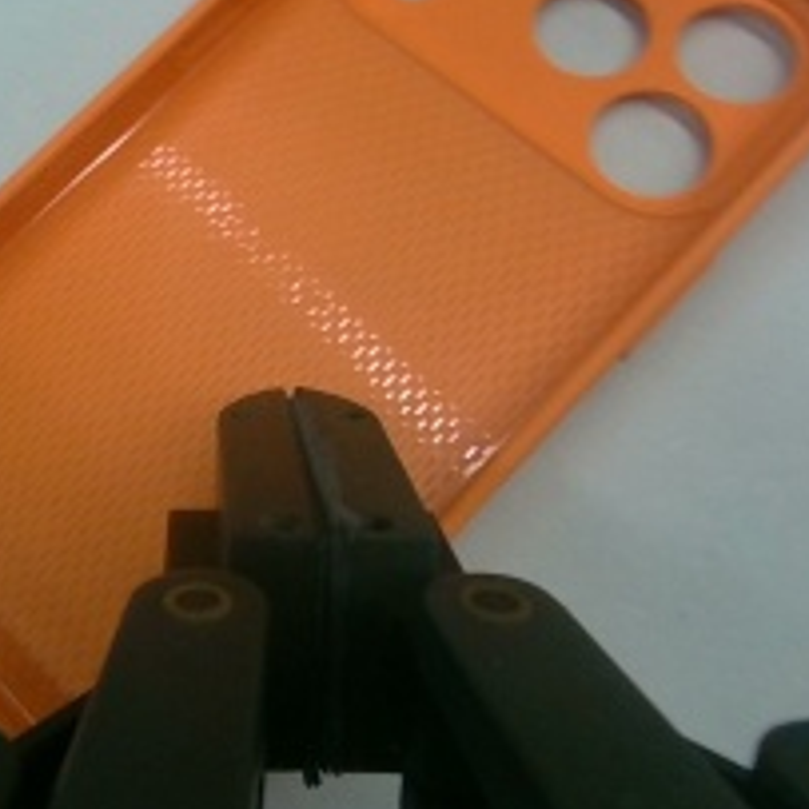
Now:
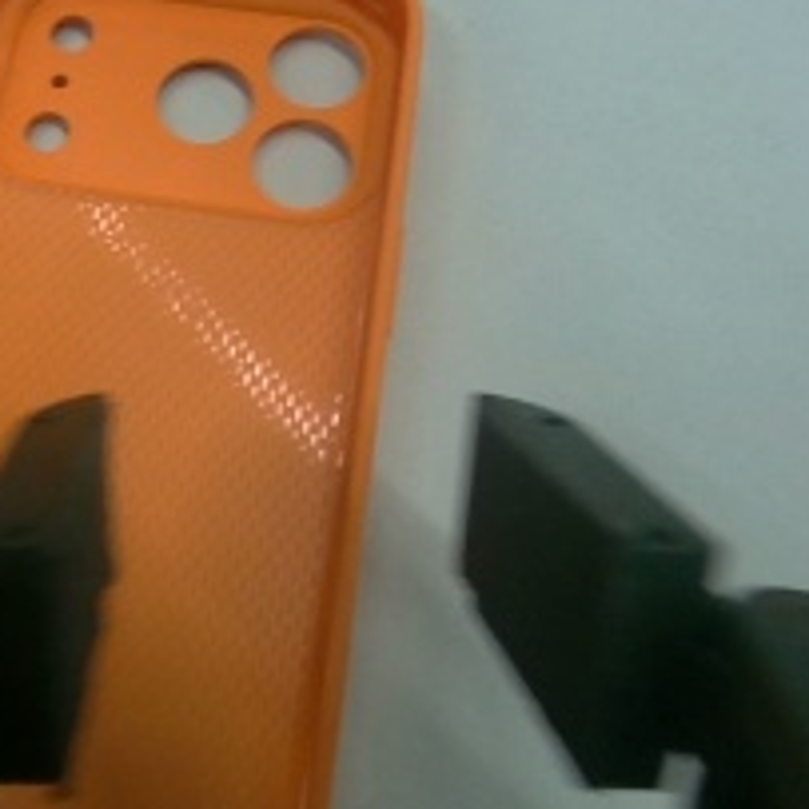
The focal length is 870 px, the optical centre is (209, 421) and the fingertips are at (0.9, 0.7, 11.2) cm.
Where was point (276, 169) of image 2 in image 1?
[620, 134]
